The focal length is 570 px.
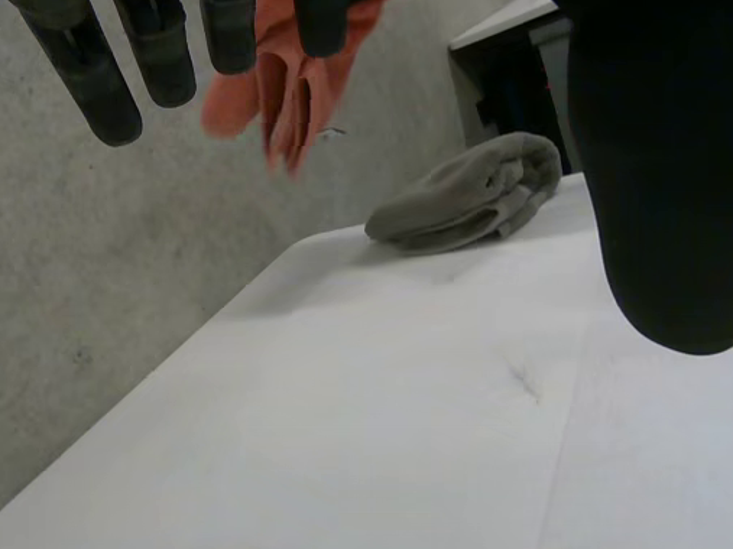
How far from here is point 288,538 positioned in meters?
0.37

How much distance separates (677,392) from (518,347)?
0.12 m

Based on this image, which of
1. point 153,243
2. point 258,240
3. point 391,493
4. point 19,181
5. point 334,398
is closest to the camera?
point 391,493

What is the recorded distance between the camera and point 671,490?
301mm

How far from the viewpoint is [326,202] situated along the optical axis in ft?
3.59

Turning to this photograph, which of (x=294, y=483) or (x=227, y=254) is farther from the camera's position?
(x=227, y=254)

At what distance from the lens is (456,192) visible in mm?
641

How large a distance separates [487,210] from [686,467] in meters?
0.37

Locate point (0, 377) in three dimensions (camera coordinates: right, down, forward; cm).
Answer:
(-38.9, 11.0, 58.3)

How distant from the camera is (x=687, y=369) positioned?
37.1 cm

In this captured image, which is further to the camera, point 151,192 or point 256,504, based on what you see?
point 151,192

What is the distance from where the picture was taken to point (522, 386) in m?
0.42

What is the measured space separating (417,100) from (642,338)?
117.4 centimetres

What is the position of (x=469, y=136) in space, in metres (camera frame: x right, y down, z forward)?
(0.310, -0.420, 1.733)

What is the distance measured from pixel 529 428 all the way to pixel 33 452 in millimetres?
529

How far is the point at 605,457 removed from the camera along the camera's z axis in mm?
335

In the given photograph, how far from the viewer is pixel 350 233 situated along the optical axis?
90.1cm
